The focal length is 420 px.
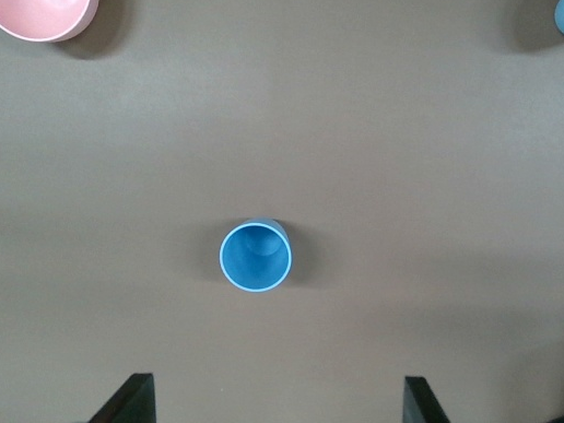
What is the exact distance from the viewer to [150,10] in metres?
0.540

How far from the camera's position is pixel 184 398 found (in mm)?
620

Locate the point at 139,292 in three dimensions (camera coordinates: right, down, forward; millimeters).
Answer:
(-198, 114, 600)

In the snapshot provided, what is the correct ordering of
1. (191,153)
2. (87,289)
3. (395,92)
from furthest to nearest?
(87,289) > (191,153) > (395,92)

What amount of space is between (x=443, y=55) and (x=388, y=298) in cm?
32.1

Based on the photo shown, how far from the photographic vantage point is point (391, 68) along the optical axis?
0.523 meters

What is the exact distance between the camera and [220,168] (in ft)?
1.845

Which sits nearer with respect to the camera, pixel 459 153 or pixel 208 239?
pixel 459 153

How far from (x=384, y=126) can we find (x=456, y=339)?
311 millimetres

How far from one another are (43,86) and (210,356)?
0.421 metres

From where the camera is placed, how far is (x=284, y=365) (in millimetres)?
598

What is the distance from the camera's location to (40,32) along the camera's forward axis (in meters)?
0.529

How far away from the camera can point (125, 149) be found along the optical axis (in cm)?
57.0

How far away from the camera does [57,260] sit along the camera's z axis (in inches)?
23.74

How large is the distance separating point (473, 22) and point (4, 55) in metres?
0.585

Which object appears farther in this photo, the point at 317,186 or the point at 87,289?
the point at 87,289

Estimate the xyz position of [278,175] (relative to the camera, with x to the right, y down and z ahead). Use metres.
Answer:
(-0.004, -0.046, 0.557)

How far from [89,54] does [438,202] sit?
0.484m

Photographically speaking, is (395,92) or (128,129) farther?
(128,129)

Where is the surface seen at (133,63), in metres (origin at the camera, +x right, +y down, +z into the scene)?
(-0.185, -0.185, 0.552)

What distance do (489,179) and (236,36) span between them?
367 mm

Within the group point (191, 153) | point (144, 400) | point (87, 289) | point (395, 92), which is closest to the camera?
point (144, 400)

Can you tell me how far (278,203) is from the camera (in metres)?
0.563
